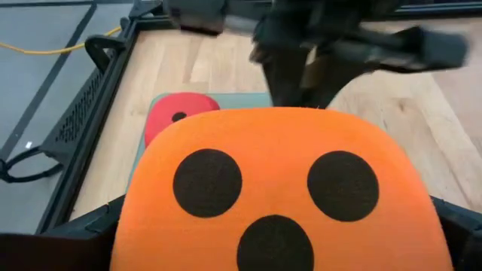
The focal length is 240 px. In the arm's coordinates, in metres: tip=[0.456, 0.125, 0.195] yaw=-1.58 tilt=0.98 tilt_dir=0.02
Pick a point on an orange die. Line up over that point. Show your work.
Orange die: at (275, 187)
Spot straight below the gripper: (265, 180)
Gap right in the picture ≈ 0.000 m
Gap up in the picture ≈ -0.023 m
Picture right, in the arm's axes = (cos(yaw), sin(yaw)) = (cos(-1.58), sin(-1.58)) = (-0.009, -1.000)
Picture up, in the arm's axes = (-sin(yaw), cos(yaw)) = (1.000, -0.009)
Move = gap right · picture right + gap up · picture up = 0.000 · (-0.009, -1.000) + (-0.023) · (1.000, -0.009) = (-0.023, 0.000) m
New position = tip + move = (0.456, 0.125) + (-0.023, 0.000) = (0.433, 0.125) m
Length of the move = √((-0.023)² + 0.000²) = 0.023 m
Lined up to begin with (within 0.02 m)? 0.023 ≥ 0.02, so no
